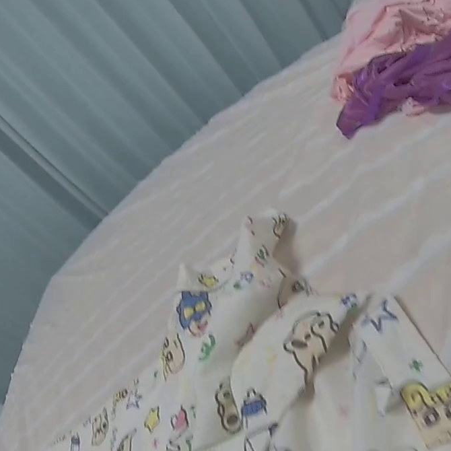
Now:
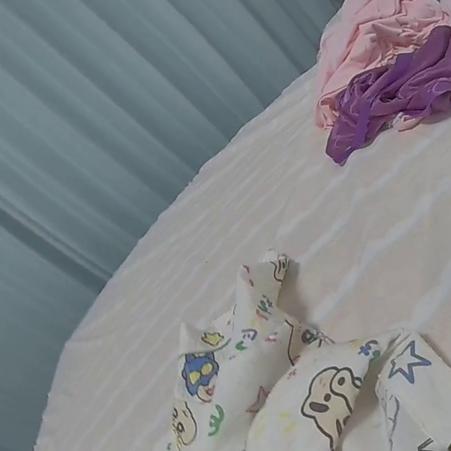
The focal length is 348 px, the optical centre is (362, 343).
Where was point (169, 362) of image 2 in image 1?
[164, 298]
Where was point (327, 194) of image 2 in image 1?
[331, 163]
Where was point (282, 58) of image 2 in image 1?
[306, 21]
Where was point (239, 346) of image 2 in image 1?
[237, 285]
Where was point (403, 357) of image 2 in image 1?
[375, 311]
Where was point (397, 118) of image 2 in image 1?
[406, 103]
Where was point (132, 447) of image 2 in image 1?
[118, 374]
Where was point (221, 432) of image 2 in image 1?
[211, 358]
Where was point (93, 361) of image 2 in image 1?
[83, 295]
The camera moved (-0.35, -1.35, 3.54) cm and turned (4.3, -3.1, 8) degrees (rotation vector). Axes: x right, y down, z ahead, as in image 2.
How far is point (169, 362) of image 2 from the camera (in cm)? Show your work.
Same point in image 1: (164, 298)
Lens distortion: too large to triangulate
Depth by eye: about 40.5 cm
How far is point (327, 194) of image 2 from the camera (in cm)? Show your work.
Same point in image 1: (331, 163)
Lens distortion: too large to triangulate
Depth by eye: about 37.2 cm
